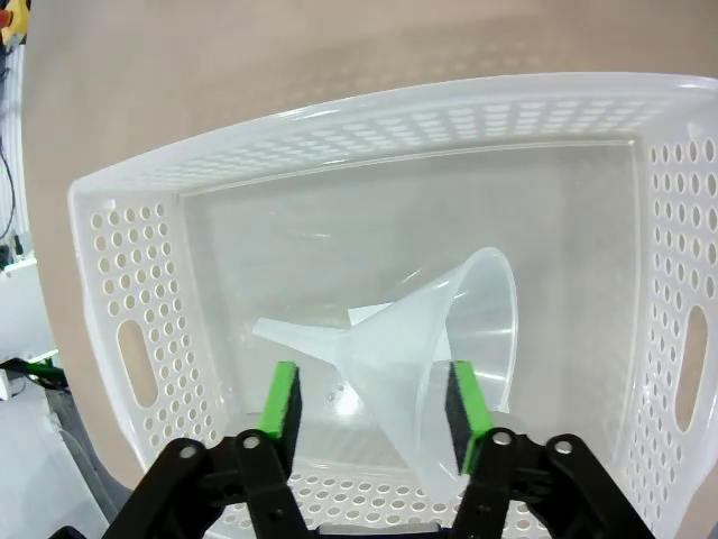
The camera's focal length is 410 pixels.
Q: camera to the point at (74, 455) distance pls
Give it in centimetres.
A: 202.4
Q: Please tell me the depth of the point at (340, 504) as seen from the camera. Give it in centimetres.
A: 22.1
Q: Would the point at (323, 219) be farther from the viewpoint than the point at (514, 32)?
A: Yes
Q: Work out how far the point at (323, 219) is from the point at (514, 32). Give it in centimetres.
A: 14.1
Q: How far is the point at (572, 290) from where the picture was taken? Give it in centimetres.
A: 18.8
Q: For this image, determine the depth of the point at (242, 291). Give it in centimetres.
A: 24.5
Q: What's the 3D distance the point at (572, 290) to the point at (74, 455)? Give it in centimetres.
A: 295.2
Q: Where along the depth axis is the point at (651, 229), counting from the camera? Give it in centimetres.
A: 16.5
